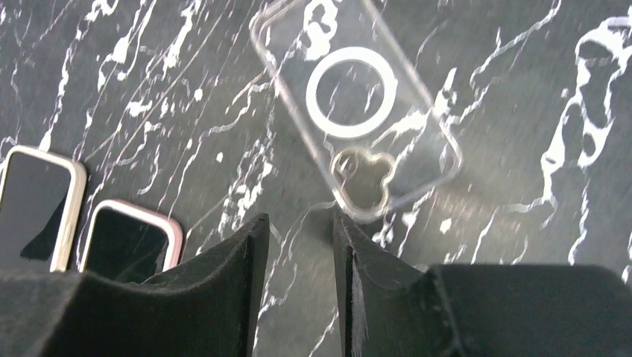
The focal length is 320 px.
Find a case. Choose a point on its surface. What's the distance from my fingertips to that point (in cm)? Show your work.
Where the fingertips would meet: at (299, 220), depth ≈ 14.9 cm
Case: at (382, 146), depth ≈ 19.8 cm
Ahead = object depth - fingertip depth = 19.8 - 14.9 = 4.9 cm
Right of the fingertips ≈ 4.8 cm
Down from the fingertips ≈ -3.9 cm
Total distance = sqrt(ahead^2 + right^2 + down^2) = sqrt(4.9^2 + 4.8^2 + (-3.9)^2) = 7.9 cm
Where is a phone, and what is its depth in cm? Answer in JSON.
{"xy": [133, 248], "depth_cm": 23.3}
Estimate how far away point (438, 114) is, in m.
0.19
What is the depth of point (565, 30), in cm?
17.3
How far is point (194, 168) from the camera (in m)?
0.23
